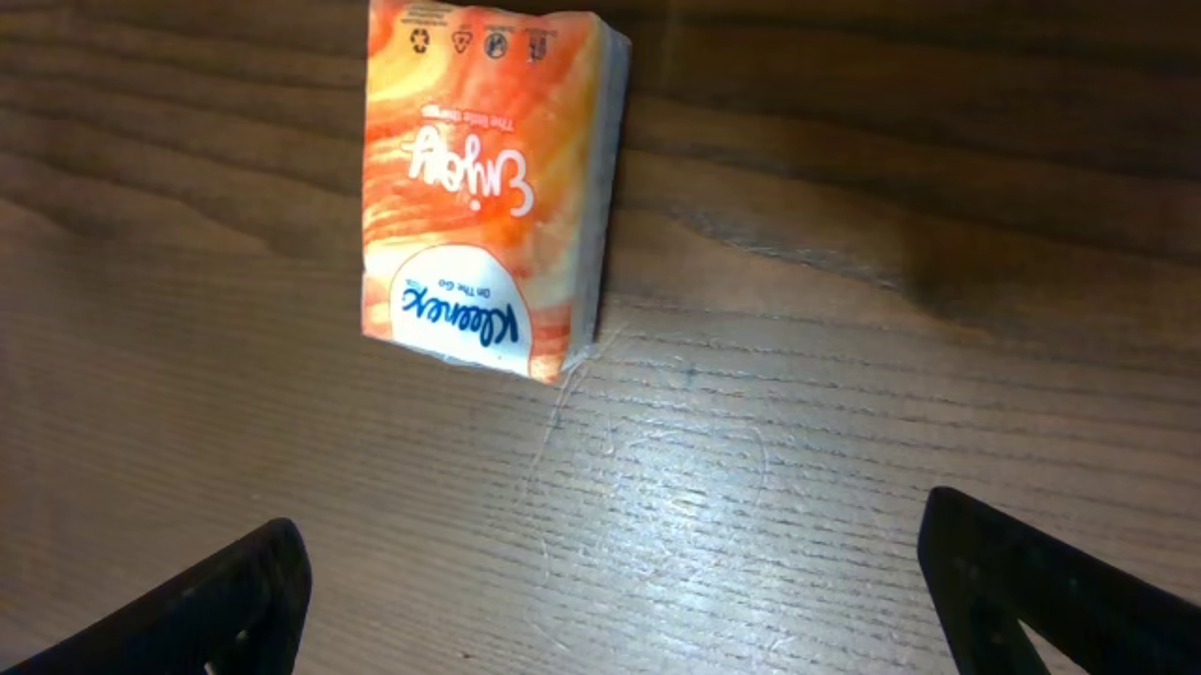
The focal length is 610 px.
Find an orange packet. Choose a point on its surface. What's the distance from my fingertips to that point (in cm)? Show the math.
Where the fingertips would meet: pixel (593, 558), depth ~ 9.5 cm
Orange packet: pixel (494, 83), depth ~ 11.7 cm
Ahead = object depth - fingertip depth = 11.7 - 9.5 = 2.2 cm
Right of the fingertips ~ -1.9 cm
Down from the fingertips ~ -8.3 cm
Straight-line distance = sqrt(ahead**2 + right**2 + down**2) = sqrt(2.2**2 + (-1.9)**2 + (-8.3)**2) = 8.8 cm
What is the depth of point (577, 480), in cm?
16.5
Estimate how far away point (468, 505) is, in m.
0.179
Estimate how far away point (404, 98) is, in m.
0.125
